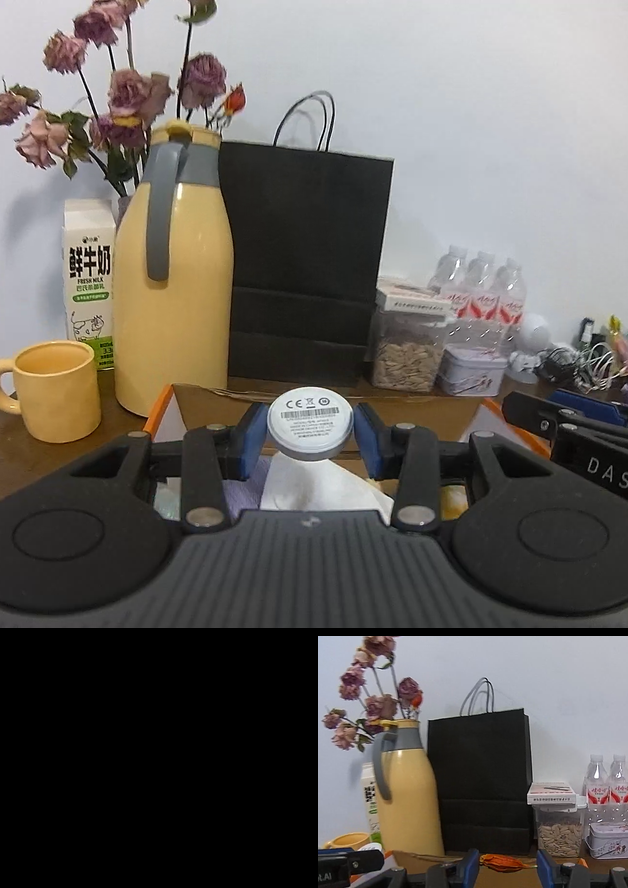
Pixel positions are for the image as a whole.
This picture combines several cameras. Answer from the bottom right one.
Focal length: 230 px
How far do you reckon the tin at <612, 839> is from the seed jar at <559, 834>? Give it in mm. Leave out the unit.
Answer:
120
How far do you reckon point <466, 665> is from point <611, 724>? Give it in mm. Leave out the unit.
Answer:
435
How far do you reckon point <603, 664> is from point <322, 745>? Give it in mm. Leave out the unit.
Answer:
1117
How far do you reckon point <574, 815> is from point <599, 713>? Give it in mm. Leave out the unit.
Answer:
283
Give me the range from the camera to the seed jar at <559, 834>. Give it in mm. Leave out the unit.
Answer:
435
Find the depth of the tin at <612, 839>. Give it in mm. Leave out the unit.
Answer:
389
